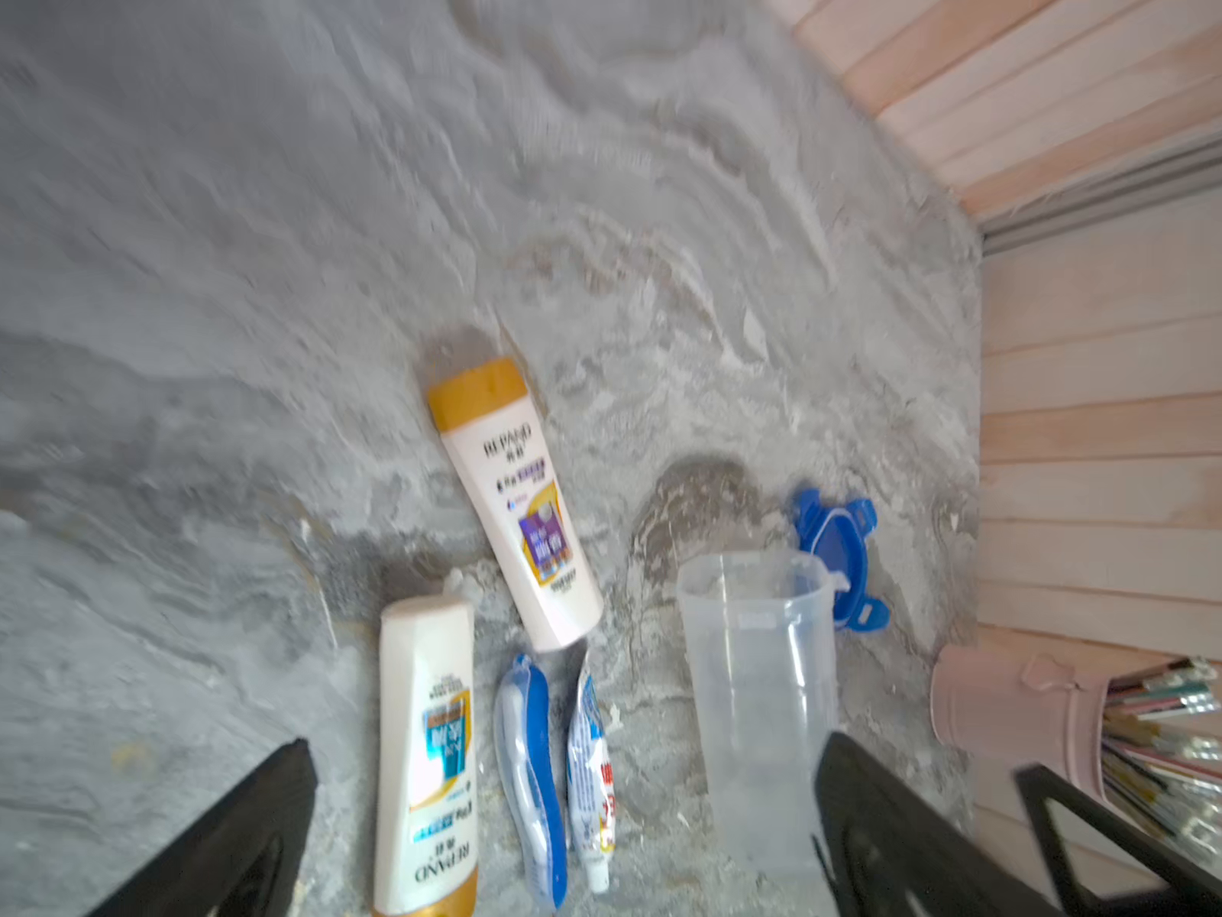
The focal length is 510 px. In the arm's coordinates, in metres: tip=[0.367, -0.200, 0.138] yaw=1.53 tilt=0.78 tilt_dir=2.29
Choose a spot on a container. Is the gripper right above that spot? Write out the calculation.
Container: pixel (486, 418)
Spot straight below the gripper: (385, 629)
Gap right in the image ≈ 0.036 m
Gap up in the image ≈ 0.073 m
Image right, in the arm's axes = (cos(yaw), sin(yaw)) = (cos(1.53), sin(1.53)) = (0.041, 0.999)
Image up, in the arm's axes = (-sin(yaw), cos(yaw)) = (-0.999, 0.041)
Move = gap right × image right + gap up × image up = 0.036 × (0.041, 0.999) + 0.073 × (-0.999, 0.041) = (-0.071, 0.039) m
Target = tip + move = (0.367, -0.200) + (-0.071, 0.039) = (0.296, -0.161) m
Length of the move = √((-0.071)² + 0.039²) = 0.081 m
Lined up (within 0.02 m)? 0.081 ≥ 0.02, so no
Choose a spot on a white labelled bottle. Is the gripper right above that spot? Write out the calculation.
White labelled bottle: pixel (425, 876)
Spot straight below the gripper: (385, 629)
Gap right in the image ≈ 0.015 m
Gap up in the image ≈ -0.087 m
Image right, in the arm's axes = (cos(yaw), sin(yaw)) = (cos(1.53), sin(1.53)) = (0.041, 0.999)
Image up, in the arm's axes = (-sin(yaw), cos(yaw)) = (-0.999, 0.041)
Move = gap right × image right + gap up × image up = 0.015 × (0.041, 0.999) + (-0.087) × (-0.999, 0.041) = (0.088, 0.011) m
Target = tip + move = (0.367, -0.200) + (0.088, 0.011) = (0.455, -0.189) m
Length of the move = √(0.088² + 0.011²) = 0.089 m
Lined up (within 0.02 m)? 0.089 ≥ 0.02, so no
